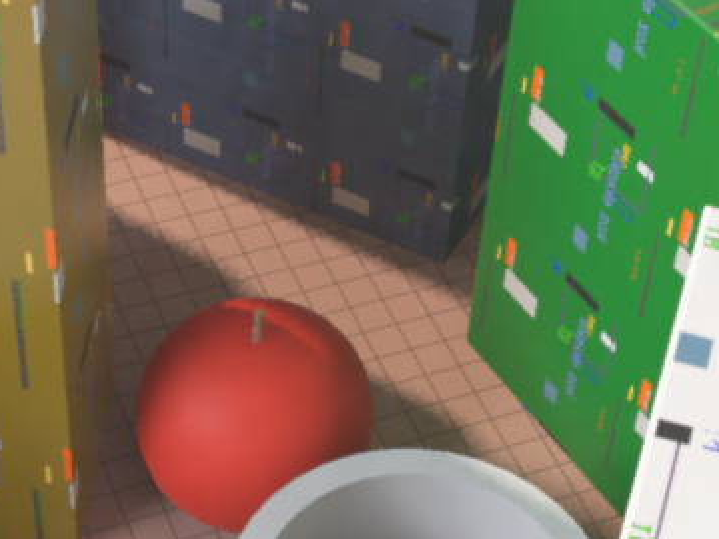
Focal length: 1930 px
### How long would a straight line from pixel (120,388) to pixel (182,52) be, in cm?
~10.9cm

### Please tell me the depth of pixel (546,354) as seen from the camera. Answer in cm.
~53.5cm

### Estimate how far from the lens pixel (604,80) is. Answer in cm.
~46.4cm

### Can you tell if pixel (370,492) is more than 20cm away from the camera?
Yes

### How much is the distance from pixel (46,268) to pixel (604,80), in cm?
~14.0cm

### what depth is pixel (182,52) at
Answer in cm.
~59.4cm

